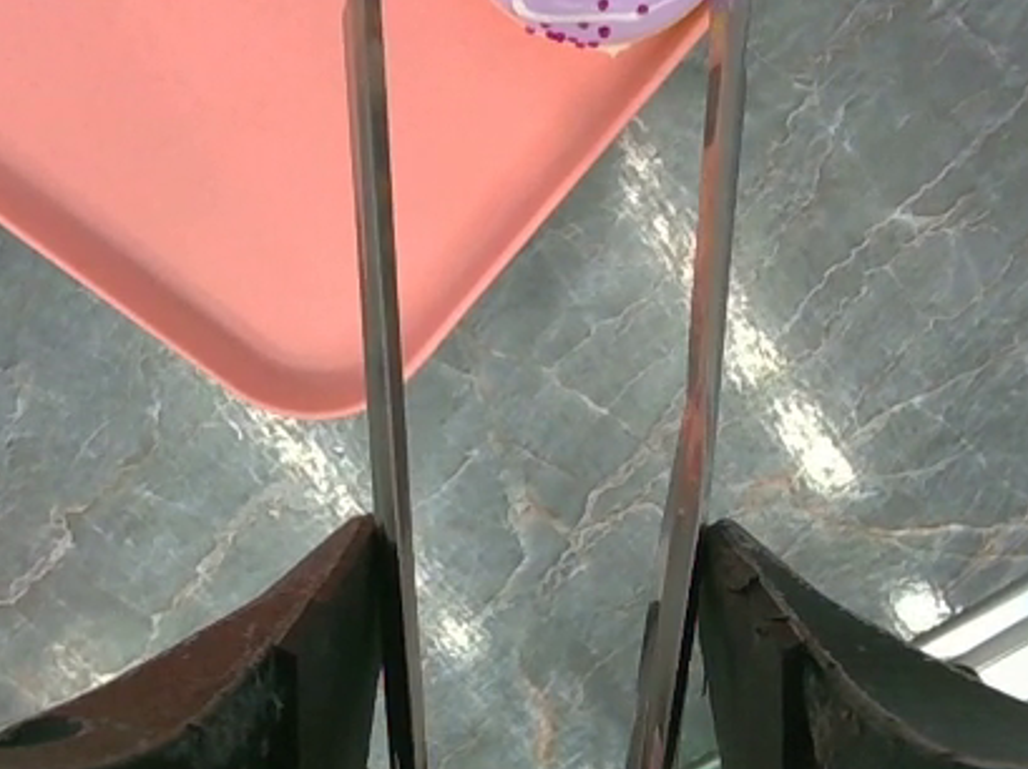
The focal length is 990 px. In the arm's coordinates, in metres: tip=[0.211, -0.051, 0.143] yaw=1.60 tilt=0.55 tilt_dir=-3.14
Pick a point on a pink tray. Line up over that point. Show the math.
Pink tray: at (81, 11)
Going straight down, the gripper lands at: (535, 330)
Gap right in the image ≈ -0.111 m
Gap up in the image ≈ 0.084 m
Image right, in the arm's axes = (cos(yaw), sin(yaw)) = (cos(1.60), sin(1.60)) = (-0.029, 1.000)
Image up, in the arm's axes = (-sin(yaw), cos(yaw)) = (-1.000, -0.029)
Move = gap right × image right + gap up × image up = -0.111 × (-0.029, 1.000) + 0.084 × (-1.000, -0.029) = (-0.081, -0.113) m
New position = tip + move = (0.211, -0.051) + (-0.081, -0.113) = (0.130, -0.164) m
Distance to move = √((-0.081)² + (-0.113)²) = 0.139 m
Already lined up (within 0.02 m)? 0.139 ≥ 0.02, so no
